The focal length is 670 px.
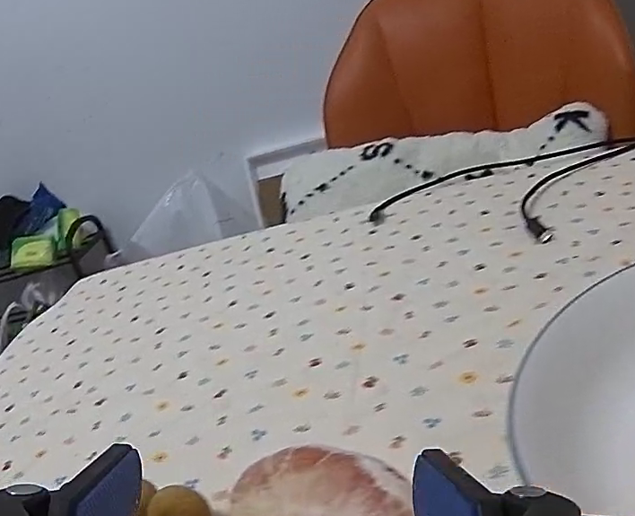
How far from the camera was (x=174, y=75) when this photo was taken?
1751mm

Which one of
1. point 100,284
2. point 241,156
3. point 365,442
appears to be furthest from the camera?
point 241,156

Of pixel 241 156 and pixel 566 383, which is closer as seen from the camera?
pixel 566 383

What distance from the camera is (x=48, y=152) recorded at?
1.895 m

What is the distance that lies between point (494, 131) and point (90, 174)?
1396 millimetres

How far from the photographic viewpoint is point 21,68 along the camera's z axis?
1790mm

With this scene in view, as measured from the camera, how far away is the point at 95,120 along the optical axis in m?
1.831

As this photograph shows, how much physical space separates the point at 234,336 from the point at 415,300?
4.62 inches

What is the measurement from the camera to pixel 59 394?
0.421 meters

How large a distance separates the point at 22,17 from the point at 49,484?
1.765 m

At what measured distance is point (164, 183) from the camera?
1.889 metres

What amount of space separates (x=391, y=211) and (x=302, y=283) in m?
0.114

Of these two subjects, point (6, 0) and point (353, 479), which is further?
point (6, 0)

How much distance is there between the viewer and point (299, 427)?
316mm

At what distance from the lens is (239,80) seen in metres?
1.737

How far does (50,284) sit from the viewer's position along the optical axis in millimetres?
1851

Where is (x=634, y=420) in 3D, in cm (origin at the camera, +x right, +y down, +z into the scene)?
(12.5, 6.2, 23.7)

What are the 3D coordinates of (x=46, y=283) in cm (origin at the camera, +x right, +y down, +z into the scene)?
(-78.9, 6.7, 184.8)

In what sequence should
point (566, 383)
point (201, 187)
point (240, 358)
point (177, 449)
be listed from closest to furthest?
point (566, 383) → point (177, 449) → point (240, 358) → point (201, 187)

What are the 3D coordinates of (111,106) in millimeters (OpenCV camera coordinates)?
(-577, -436, 1810)

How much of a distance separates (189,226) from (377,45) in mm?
843

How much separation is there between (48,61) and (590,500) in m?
1.906

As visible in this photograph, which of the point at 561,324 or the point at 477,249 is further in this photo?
the point at 477,249
